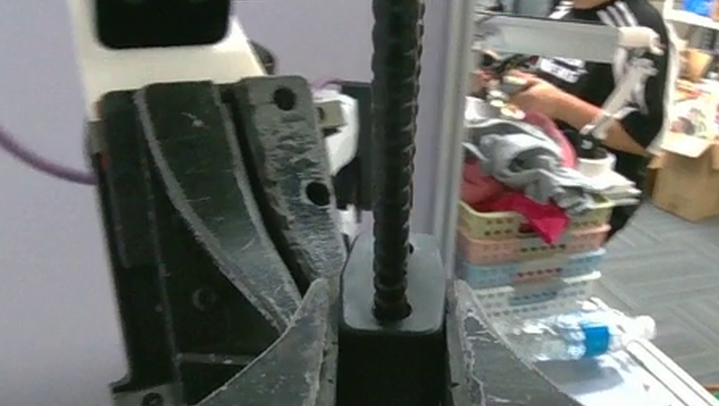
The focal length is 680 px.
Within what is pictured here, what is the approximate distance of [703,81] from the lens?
14.141 ft

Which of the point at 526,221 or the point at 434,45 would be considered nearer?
the point at 434,45

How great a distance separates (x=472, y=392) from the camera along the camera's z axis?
8.9 cm

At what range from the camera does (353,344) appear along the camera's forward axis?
0.369 ft

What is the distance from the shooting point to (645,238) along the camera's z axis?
321.2 centimetres

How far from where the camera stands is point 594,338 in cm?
85.8

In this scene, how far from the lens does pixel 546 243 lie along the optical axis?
0.871 m

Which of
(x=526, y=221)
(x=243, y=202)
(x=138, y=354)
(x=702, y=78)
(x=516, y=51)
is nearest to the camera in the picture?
(x=243, y=202)

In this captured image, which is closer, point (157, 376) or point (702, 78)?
point (157, 376)

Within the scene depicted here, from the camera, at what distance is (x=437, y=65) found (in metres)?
0.782

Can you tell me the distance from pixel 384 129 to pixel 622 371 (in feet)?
2.816

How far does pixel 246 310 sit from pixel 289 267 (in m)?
0.023

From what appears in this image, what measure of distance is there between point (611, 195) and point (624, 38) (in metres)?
0.251

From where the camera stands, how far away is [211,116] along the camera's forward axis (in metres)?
0.193

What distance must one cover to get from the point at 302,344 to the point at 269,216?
8.5cm

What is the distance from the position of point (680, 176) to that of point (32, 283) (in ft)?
11.111

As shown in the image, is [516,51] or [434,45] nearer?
[434,45]

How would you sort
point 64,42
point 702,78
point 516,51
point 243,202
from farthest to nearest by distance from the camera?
point 702,78 → point 516,51 → point 64,42 → point 243,202

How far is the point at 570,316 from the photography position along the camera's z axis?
2.905 feet

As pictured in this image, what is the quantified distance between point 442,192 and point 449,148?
0.186 ft

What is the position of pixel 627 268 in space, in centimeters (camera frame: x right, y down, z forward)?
(118.2, 28.9, 291.7)

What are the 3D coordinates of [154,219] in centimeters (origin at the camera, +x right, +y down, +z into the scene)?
(-5.6, 0.5, 19.1)

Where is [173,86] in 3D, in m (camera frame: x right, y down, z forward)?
(-0.051, -0.032, 0.192)
